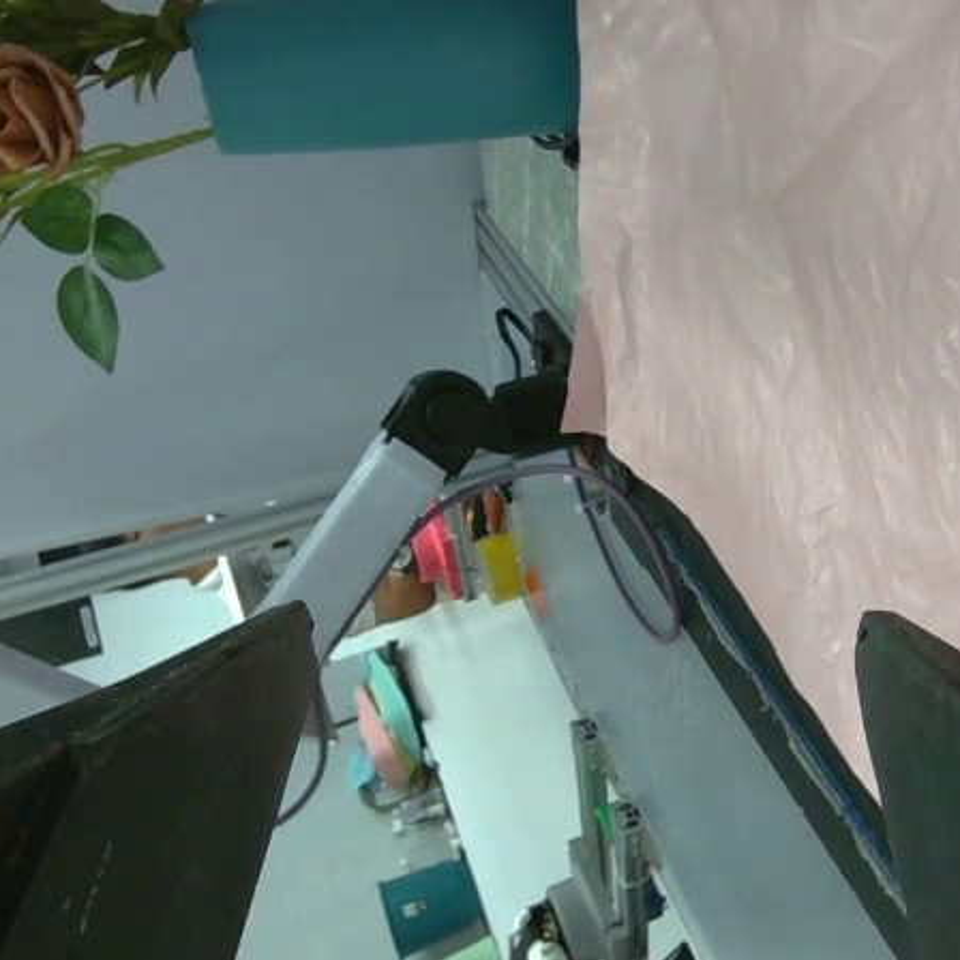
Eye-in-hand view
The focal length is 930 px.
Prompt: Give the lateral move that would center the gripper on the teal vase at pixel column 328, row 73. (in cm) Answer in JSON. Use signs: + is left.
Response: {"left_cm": 14.2}

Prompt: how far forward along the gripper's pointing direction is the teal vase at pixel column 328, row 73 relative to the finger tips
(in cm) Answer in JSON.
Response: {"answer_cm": 39.1}

